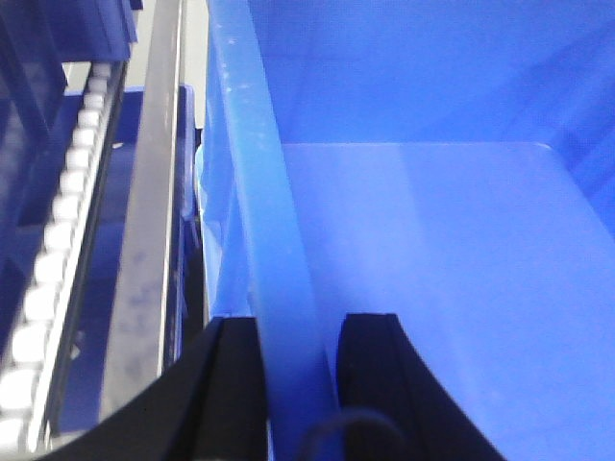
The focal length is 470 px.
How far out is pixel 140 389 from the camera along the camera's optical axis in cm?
30.3

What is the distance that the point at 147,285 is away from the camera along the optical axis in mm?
359

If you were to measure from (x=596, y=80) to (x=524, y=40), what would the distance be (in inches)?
3.10

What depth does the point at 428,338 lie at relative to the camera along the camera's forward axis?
30.1cm

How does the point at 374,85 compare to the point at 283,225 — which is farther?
the point at 374,85

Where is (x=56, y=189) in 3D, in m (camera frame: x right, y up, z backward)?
(-0.241, 0.020, -0.471)

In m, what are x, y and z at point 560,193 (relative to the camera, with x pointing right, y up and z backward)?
(0.214, 0.013, -0.386)

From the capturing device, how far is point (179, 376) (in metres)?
0.084

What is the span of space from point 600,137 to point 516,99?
3.10 inches

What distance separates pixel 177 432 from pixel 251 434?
0.014 meters

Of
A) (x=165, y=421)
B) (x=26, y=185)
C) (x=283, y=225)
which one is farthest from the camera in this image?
(x=26, y=185)

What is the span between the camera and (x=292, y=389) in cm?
9.6

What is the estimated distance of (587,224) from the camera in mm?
373

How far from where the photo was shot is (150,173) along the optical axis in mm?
434

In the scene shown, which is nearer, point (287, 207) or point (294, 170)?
point (287, 207)

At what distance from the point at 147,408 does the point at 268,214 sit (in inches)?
2.43

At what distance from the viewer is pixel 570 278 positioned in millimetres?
340
